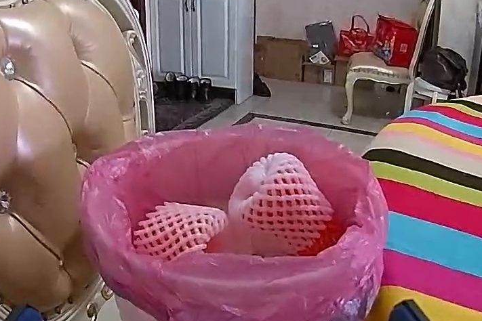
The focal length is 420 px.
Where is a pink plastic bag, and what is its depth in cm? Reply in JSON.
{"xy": [253, 314], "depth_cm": 24.1}
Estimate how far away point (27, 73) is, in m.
0.399
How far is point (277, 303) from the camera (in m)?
0.238
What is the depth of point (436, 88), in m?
2.288
